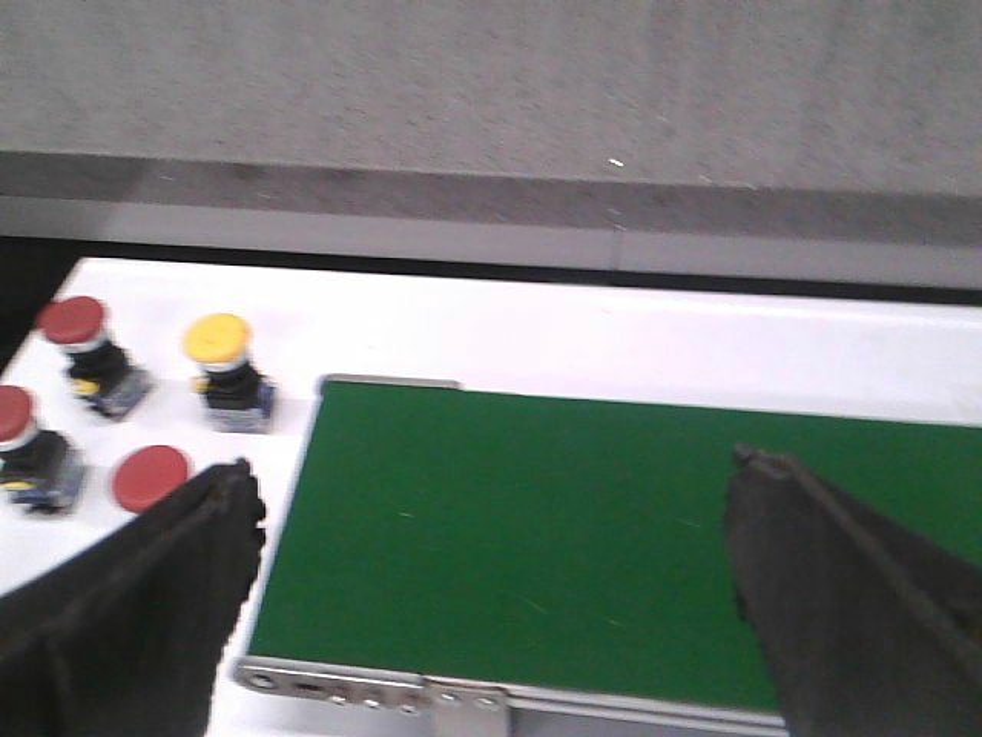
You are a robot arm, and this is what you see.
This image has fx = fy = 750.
Next, the distance between the red button at 151,472 and the yellow button at 217,338. Answer in a sentence. -> Measured point to point, the red button at 151,472 and the yellow button at 217,338 are 9 cm apart.
Wider than 1 cm? I mean the yellow button at 217,338. -> yes
Need the closer of the red button at 151,472 and the yellow button at 217,338 to the camera. Answer in a sentence. -> The nearer to the camera, of the red button at 151,472 and the yellow button at 217,338, is the red button.
What depth would a depth sensor at the camera report for the green conveyor belt at 507,538? Answer in a sentence. -> Measured from the camera, the green conveyor belt at 507,538 is 35 cm away.
